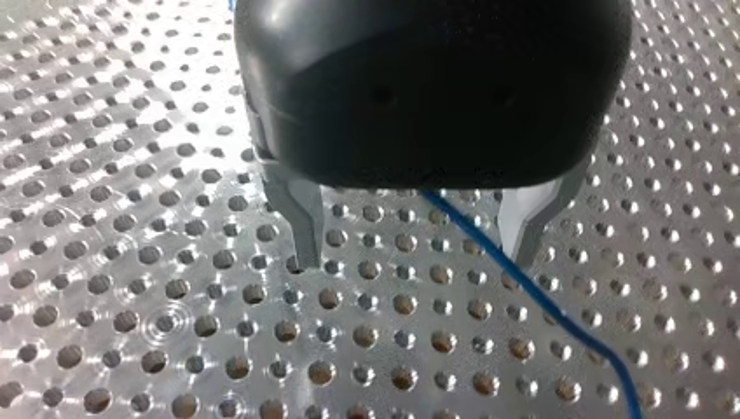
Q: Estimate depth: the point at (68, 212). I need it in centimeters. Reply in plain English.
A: From the viewpoint of this photo, the point at (68, 212) is 21.8 centimeters away.
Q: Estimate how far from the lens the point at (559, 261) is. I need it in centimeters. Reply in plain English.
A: The z-distance from the camera to the point at (559, 261) is 21.7 centimeters.
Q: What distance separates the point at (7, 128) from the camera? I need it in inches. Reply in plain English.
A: The range from the camera to the point at (7, 128) is 9.6 inches.
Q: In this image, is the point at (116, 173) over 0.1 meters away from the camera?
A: Yep
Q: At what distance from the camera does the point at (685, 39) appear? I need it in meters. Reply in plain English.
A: Measured from the camera, the point at (685, 39) is 0.319 meters away.
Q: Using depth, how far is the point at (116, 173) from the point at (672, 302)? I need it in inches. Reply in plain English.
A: The 3D distance between the point at (116, 173) and the point at (672, 302) comes to 9.3 inches.
